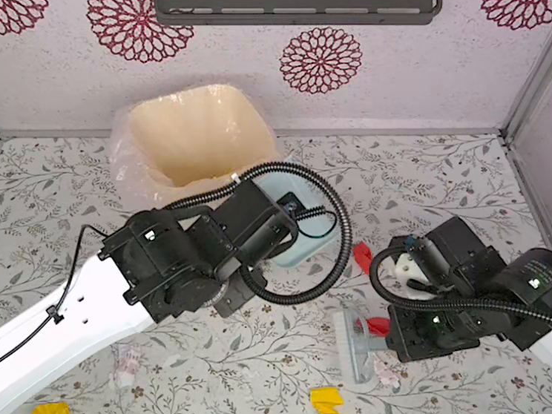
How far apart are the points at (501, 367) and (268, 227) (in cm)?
63.7
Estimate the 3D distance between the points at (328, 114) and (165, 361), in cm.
65.9
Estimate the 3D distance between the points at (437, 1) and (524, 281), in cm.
59.7
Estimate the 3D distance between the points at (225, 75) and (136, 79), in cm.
18.8
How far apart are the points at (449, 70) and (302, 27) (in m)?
0.337
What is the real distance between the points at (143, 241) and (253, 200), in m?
0.105
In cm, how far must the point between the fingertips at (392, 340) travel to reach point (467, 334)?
17.0
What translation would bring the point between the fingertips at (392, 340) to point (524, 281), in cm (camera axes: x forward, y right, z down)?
-24.7, 4.3, -12.2
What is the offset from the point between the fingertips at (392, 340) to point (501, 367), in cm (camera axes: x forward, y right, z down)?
17.4, 23.2, 9.3
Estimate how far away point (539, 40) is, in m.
1.105
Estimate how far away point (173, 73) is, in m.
1.161
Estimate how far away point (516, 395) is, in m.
0.877
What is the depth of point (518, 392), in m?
0.880
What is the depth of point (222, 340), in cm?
93.4
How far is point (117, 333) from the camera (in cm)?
45.0
